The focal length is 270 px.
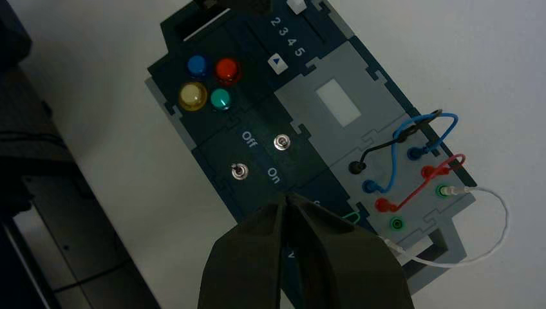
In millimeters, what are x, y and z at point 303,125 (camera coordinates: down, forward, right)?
(-29, 289, 34)

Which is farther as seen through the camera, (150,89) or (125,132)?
(125,132)

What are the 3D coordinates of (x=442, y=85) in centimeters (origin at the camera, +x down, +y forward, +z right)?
(-9.1, 36.6, 22.9)

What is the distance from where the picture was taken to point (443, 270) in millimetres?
263

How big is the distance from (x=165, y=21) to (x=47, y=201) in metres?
0.42

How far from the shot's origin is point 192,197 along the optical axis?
37.6cm

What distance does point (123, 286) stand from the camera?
507 mm

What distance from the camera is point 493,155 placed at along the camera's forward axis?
0.35 metres

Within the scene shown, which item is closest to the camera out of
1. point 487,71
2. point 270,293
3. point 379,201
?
point 270,293

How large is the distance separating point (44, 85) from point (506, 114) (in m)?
0.66

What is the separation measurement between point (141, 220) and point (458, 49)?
0.49 meters

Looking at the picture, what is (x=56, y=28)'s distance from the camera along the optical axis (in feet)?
1.39

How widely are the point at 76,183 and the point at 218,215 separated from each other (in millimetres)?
425

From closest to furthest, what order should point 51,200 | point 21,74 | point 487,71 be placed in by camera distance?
1. point 487,71
2. point 21,74
3. point 51,200

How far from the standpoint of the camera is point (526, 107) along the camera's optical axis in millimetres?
353

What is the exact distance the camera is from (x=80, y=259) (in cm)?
47.0

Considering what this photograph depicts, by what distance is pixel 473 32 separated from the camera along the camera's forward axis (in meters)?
0.37

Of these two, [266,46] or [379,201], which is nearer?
[379,201]

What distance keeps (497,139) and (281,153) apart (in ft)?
0.95

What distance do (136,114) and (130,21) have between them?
0.483ft

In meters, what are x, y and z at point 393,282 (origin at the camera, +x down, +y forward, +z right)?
(0.033, 0.070, 0.031)

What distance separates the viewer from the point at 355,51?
29.4 centimetres

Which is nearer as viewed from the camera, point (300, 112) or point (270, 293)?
point (270, 293)
